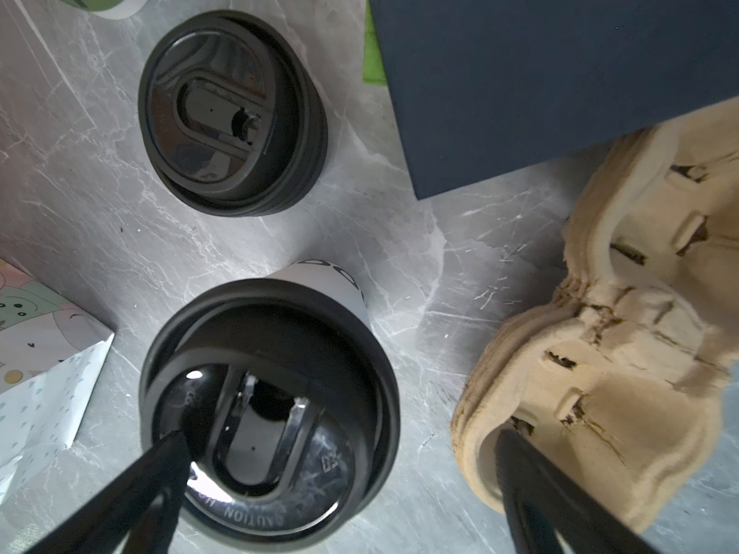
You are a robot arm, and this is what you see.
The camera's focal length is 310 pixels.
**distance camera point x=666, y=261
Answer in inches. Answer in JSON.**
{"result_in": 7.3}

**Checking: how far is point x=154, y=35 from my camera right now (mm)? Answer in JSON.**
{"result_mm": 171}

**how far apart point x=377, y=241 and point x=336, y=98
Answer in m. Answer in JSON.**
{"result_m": 0.083}

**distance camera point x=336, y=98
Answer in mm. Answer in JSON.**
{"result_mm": 180}

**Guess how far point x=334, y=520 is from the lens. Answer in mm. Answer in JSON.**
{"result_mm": 93}

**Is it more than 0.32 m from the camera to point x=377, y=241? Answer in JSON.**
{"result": false}

